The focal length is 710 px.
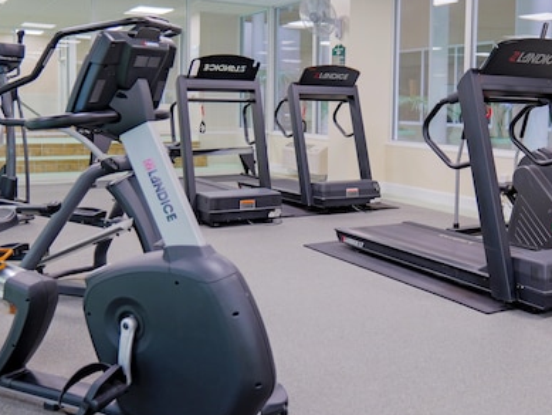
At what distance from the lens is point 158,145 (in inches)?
87.2

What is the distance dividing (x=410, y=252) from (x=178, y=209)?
293 centimetres

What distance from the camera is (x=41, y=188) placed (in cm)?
944

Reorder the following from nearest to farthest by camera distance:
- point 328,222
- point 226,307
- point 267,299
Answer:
point 226,307 → point 267,299 → point 328,222

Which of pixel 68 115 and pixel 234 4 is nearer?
pixel 68 115

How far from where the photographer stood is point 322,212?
7.38 m

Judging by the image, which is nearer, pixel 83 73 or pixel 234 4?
pixel 83 73

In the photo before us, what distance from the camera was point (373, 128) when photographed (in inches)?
371

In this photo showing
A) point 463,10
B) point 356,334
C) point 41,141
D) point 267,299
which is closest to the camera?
point 356,334

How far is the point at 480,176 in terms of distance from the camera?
13.3ft

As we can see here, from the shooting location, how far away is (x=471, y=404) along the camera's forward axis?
2727mm

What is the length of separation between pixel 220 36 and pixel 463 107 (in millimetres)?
9134

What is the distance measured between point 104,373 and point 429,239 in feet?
10.9

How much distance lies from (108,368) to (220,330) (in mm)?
463

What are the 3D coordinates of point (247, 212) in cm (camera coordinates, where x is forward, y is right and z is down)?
(665, -27, 5)

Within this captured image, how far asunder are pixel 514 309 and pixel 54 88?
9227 millimetres

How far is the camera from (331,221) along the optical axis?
6.94 m

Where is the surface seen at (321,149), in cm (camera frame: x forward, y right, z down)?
(1012, 64, -81)

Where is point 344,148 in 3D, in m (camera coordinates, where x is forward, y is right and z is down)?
(9.54, 0.90, -0.78)

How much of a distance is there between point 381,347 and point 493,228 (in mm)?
1085

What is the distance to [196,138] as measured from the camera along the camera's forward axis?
1294 centimetres

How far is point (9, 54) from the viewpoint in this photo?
4.70 m

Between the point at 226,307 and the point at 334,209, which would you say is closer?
the point at 226,307
